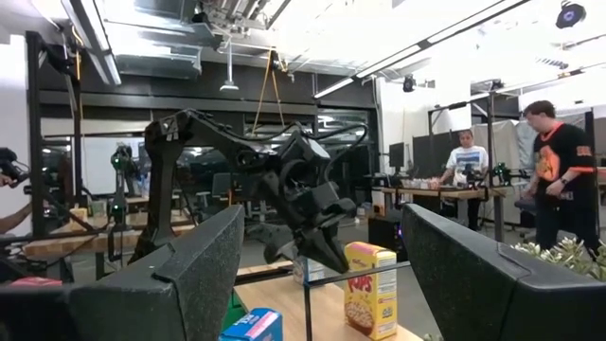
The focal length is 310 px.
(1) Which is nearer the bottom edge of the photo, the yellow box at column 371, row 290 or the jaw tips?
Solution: the yellow box at column 371, row 290
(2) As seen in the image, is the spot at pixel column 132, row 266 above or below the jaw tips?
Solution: below
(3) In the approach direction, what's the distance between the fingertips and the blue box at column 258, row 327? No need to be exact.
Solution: approximately 16 cm
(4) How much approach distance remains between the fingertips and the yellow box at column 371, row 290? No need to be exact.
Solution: approximately 25 cm
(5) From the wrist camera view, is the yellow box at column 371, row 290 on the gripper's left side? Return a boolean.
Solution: false
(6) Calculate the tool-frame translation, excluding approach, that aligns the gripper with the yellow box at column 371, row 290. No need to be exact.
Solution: 9 cm to the right, 26 cm down
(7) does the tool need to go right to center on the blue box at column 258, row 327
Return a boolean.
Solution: false
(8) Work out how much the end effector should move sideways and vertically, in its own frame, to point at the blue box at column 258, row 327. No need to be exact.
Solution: 6 cm to the left, 23 cm down
